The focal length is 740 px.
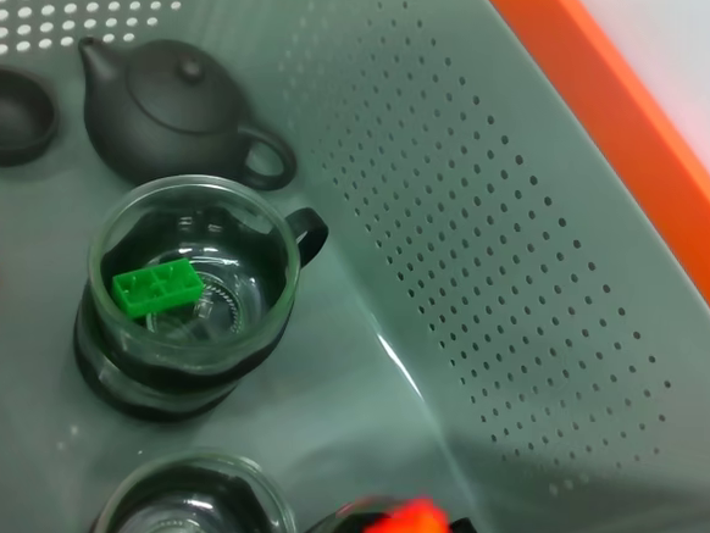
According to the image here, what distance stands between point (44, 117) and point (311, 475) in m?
0.21

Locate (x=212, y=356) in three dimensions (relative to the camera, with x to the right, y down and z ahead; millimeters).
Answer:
(-51, 32, 266)

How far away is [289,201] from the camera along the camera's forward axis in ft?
1.35

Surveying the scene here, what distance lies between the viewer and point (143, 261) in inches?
11.56

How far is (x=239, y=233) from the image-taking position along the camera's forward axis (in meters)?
0.30

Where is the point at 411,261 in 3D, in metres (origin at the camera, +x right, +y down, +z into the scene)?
(0.028, -0.002, 0.363)

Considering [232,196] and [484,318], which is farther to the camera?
[484,318]

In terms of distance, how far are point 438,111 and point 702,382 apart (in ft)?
0.49

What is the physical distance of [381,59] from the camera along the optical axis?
330mm

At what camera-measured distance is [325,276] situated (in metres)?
0.40

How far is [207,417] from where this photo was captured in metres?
0.34

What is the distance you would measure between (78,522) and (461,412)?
0.600 ft

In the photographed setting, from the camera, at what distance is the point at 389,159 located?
1.144ft

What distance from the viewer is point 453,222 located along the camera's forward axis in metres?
0.34

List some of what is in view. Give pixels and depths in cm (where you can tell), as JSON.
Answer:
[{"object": "small dark teacup", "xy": [6, 111], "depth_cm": 34.8}, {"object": "green block", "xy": [155, 286], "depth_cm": 27.9}, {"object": "glass teacup", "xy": [227, 316]}, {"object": "dark teapot", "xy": [171, 101], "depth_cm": 34.4}]

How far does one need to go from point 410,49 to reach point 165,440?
201 mm

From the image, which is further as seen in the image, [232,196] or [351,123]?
[351,123]

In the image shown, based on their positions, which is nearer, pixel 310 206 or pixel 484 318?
pixel 484 318
